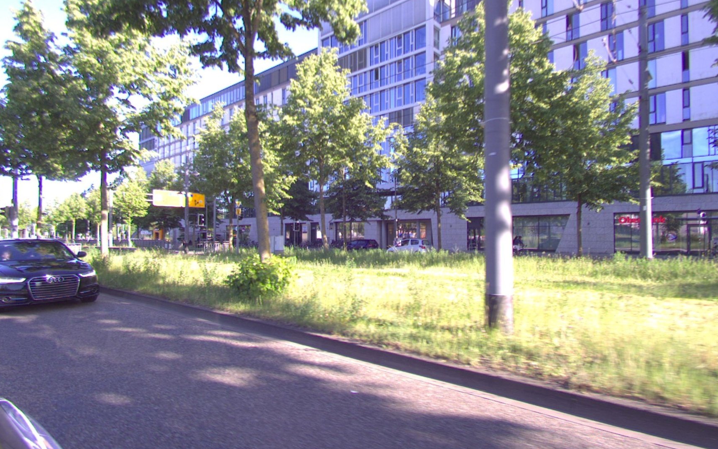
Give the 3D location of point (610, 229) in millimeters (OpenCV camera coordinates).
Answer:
(21747, 448, 35717)

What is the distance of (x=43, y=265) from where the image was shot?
30.2 feet

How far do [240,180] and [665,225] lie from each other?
33367mm

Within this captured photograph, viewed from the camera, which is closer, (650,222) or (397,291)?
(397,291)

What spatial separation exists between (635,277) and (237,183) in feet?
76.4

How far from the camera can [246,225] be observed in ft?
241

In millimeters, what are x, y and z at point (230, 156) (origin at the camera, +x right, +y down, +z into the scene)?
(-9247, -4752, 30258)

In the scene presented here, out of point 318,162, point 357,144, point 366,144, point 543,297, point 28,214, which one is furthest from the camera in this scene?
point 28,214

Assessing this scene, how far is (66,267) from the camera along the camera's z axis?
9.61 meters

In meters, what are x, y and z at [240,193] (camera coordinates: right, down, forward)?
(-8.17, -2.07, 28.87)

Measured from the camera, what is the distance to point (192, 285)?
33.4 feet

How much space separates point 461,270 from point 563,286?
552 centimetres

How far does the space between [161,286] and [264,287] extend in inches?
148

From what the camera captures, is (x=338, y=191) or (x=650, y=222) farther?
(x=338, y=191)

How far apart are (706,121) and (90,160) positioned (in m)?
40.3

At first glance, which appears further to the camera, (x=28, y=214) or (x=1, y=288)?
(x=28, y=214)

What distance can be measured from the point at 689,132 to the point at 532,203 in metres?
13.1

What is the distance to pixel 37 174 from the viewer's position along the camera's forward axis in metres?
20.0

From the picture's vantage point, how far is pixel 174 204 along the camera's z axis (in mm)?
51807

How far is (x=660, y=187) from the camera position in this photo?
25046 millimetres

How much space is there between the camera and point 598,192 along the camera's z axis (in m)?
23.6

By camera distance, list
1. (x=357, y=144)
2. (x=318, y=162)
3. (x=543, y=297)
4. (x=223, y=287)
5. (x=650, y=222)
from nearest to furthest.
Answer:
1. (x=543, y=297)
2. (x=223, y=287)
3. (x=650, y=222)
4. (x=357, y=144)
5. (x=318, y=162)

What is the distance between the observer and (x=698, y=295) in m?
8.38
